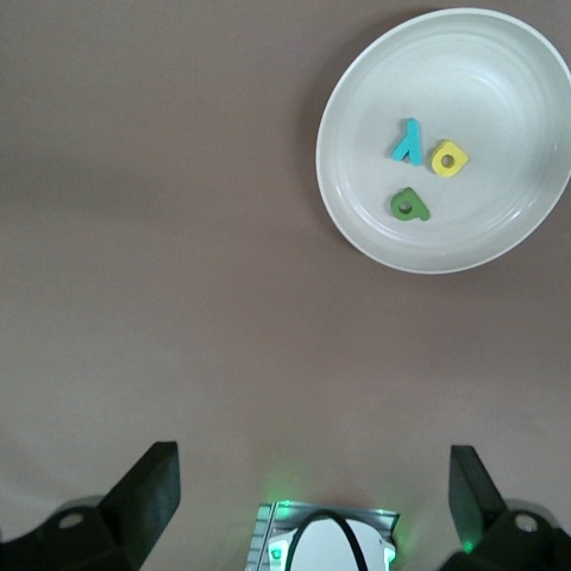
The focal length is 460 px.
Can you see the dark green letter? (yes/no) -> yes
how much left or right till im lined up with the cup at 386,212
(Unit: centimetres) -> not in this picture
